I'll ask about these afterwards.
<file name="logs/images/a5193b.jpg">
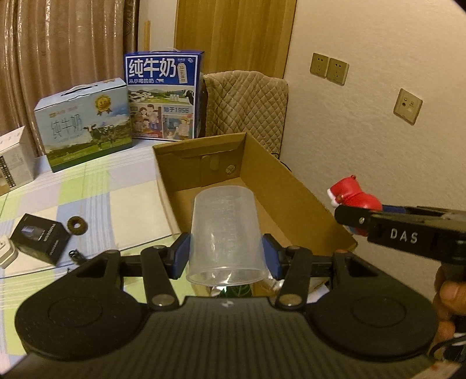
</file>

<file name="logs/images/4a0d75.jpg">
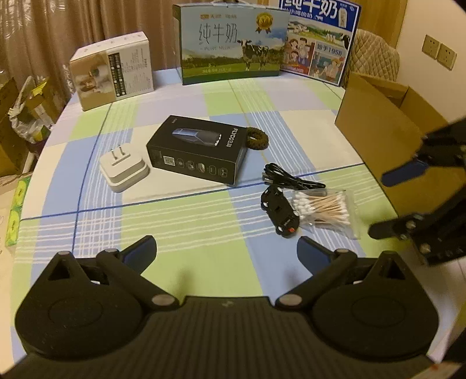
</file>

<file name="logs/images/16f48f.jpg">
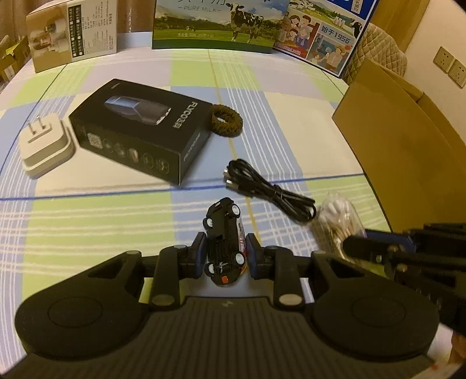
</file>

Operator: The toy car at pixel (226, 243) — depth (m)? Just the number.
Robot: 0.143
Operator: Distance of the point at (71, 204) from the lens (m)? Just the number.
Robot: 0.160
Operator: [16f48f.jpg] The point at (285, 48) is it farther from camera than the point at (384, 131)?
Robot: Yes
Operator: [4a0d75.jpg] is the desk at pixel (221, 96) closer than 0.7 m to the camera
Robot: Yes
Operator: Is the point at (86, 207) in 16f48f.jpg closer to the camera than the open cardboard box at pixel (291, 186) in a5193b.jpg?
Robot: Yes
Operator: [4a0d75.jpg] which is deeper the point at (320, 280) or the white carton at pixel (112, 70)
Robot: white carton at pixel (112, 70)
